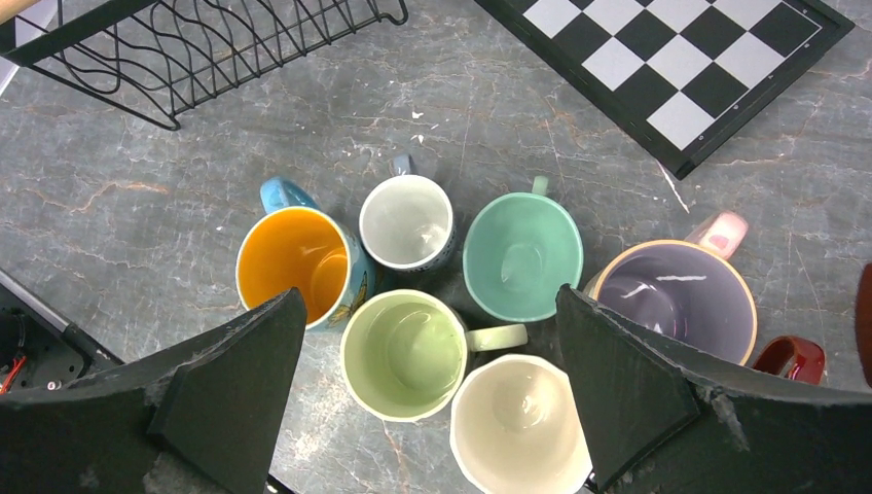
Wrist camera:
In this image, should the gripper shift left or right to narrow the gap between itself and the green cup @ (x=521, y=247)?
Answer: right
Gripper needs clearance from the white cup @ (x=407, y=211). Right or left?
Answer: right
i'm wondering: would 380 mm forward take the fingertips past the green cup @ (x=521, y=247)?
Answer: Yes
